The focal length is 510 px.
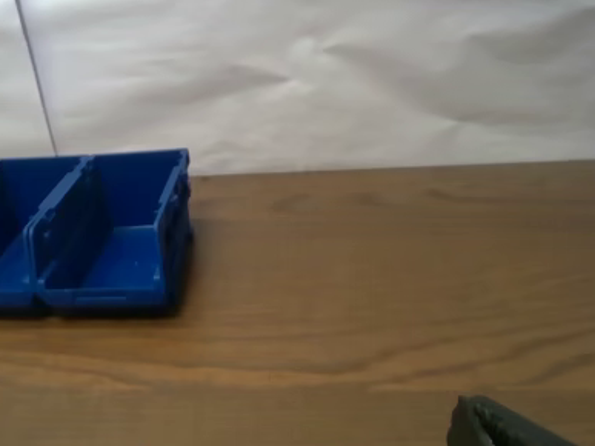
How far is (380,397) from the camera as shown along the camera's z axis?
31.3 cm

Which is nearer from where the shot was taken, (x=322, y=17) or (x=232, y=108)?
(x=322, y=17)

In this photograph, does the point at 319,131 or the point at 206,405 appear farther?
the point at 319,131

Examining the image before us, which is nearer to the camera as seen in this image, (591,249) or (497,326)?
(497,326)

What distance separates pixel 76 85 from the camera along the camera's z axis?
1.799 feet

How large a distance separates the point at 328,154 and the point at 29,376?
400 mm

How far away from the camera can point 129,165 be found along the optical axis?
464 mm

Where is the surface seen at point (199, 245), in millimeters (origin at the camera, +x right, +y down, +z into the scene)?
(-95, 21, 473)

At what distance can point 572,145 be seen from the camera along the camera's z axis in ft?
2.013

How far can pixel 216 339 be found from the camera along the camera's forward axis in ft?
1.174

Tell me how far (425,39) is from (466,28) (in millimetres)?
40

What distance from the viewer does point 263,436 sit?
286 millimetres

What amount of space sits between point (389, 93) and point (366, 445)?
39.5 centimetres

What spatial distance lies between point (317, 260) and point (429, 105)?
24.3cm

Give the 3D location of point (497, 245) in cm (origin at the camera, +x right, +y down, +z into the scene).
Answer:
(17.2, 2.0, 47.0)

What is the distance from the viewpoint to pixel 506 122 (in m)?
0.595

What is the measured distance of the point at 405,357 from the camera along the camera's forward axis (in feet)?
1.131

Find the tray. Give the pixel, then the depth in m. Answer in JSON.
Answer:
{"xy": [174, 222], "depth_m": 0.393}
